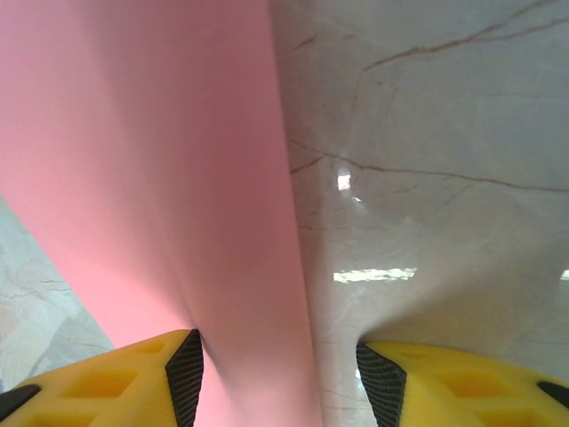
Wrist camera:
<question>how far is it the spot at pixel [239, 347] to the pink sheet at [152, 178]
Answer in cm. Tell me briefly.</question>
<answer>Going straight from the spot at pixel [239, 347] to the pink sheet at [152, 178] covers 5.7cm.</answer>
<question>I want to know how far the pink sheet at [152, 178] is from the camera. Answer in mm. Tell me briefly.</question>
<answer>The z-distance from the camera to the pink sheet at [152, 178] is 66mm.</answer>
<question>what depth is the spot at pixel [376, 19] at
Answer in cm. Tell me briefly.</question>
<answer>Looking through the camera, the spot at pixel [376, 19] is about 3.9cm away.</answer>
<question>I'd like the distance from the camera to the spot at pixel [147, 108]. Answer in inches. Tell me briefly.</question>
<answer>Looking through the camera, the spot at pixel [147, 108] is about 2.2in away.</answer>
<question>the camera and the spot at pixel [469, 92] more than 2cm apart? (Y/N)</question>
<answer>Y</answer>
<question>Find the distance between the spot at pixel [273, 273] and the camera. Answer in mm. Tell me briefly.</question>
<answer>The z-distance from the camera to the spot at pixel [273, 273] is 73mm.</answer>
